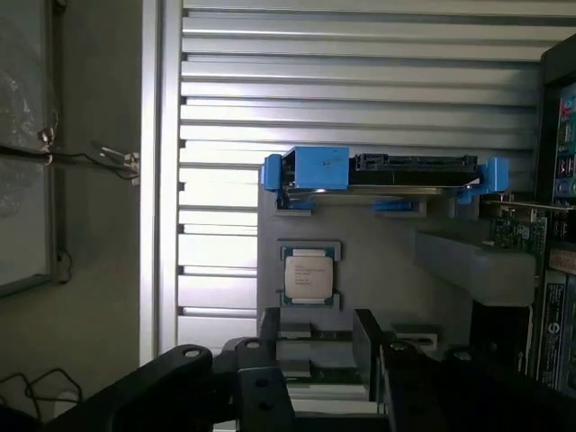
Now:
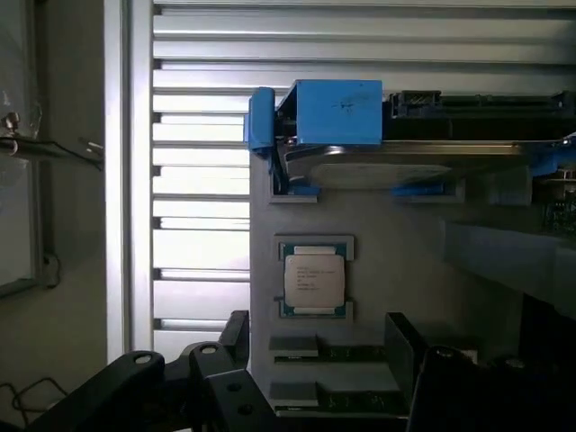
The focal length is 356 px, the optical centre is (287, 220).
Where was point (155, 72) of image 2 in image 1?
[182, 107]
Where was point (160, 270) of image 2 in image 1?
[183, 267]
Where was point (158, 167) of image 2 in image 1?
[183, 184]
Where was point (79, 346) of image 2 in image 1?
[89, 339]
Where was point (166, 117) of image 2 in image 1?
[191, 143]
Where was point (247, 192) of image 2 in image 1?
[255, 204]
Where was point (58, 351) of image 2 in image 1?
[69, 343]
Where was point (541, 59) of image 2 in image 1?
[493, 102]
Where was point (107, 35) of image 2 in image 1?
[144, 76]
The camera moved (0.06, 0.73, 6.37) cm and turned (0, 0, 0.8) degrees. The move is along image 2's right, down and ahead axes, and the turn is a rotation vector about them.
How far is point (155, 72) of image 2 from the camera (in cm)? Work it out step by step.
Match in image 1: (182, 107)
Lens distortion: small
With the camera's turn undone = (182, 107) rotated by (0, 0, -0.8) degrees = (180, 108)
Disparity in y = 108 − 72 = 36 px
Pixels from centre = 108 − 220 = -112 px
Depth = (focal length × move down − pixels from centre × move ahead) ÷ disparity = (356 × 0.73 − (-112) × 6.37) ÷ 36 = (259.88 − (-713.44)) ÷ 36 = 973.32 ÷ 36 = 27.0 cm
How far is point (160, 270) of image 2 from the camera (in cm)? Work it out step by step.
Match in image 1: (183, 267)
Lens distortion: small
With the camera's turn undone = (183, 267) rotated by (0, 0, -0.8) degrees = (184, 268)
Disparity in x = 184 − 160 = 24 px
Pixels from centre = 184 − 287 = -103 px
Depth = (focal length × move right − pixels from centre × move ahead) ÷ disparity = (356 × 0.06 − (-103) × 6.37) ÷ 24 = (21.36 − (-656.11)) ÷ 24 = 677.47 ÷ 24 = 28.2 cm
